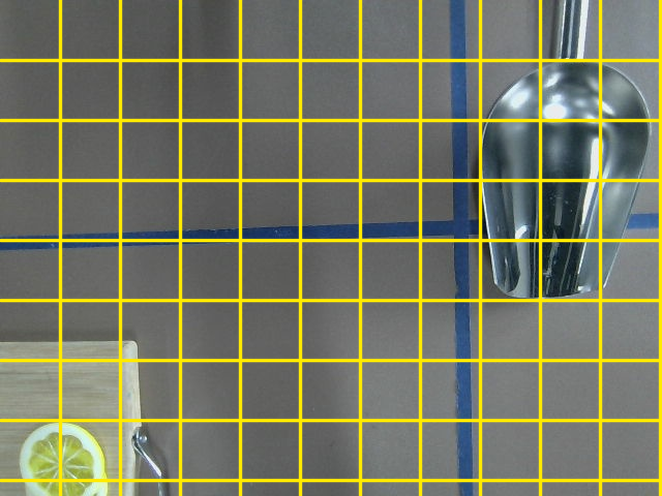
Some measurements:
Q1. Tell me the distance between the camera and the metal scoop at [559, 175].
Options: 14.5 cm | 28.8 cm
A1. 28.8 cm

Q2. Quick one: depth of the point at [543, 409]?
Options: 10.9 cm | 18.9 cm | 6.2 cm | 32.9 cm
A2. 32.9 cm

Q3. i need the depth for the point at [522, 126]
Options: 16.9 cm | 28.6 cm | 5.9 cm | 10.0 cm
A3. 28.6 cm

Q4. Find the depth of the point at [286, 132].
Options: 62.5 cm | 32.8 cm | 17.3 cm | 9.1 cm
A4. 32.8 cm

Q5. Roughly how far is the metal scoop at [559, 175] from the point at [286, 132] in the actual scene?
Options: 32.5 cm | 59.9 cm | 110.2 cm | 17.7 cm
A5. 17.7 cm

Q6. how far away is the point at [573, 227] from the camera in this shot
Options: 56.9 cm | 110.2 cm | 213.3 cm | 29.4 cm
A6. 29.4 cm

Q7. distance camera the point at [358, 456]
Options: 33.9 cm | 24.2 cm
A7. 33.9 cm

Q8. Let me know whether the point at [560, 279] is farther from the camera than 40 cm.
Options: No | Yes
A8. No

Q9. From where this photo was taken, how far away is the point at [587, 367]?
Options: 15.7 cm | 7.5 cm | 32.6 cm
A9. 32.6 cm

